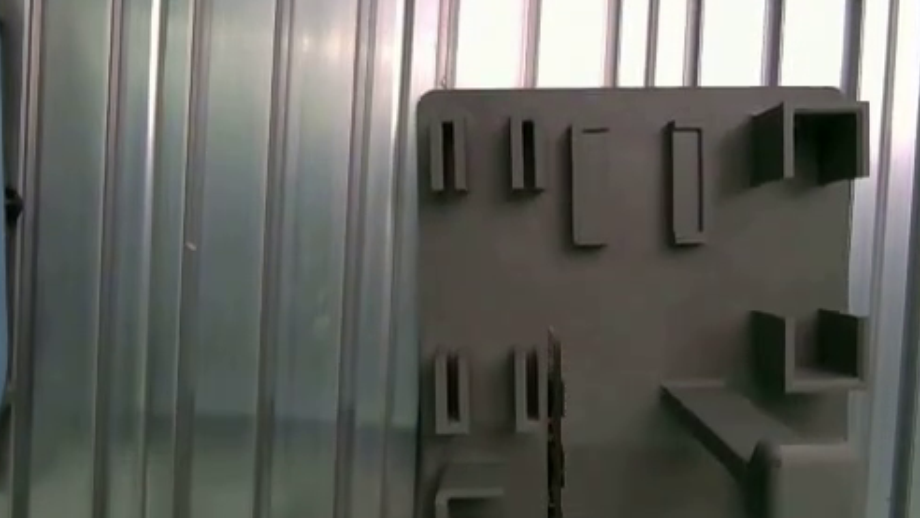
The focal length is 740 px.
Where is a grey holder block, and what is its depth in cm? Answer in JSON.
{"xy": [806, 367], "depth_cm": 34.7}
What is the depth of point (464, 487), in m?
0.32
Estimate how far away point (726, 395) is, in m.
0.34
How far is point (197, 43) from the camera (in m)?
0.35
